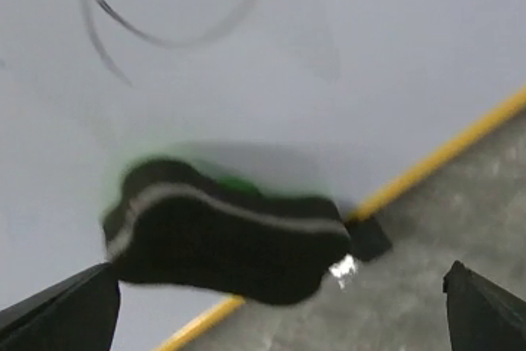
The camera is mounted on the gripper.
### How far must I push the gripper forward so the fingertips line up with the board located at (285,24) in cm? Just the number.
5.8

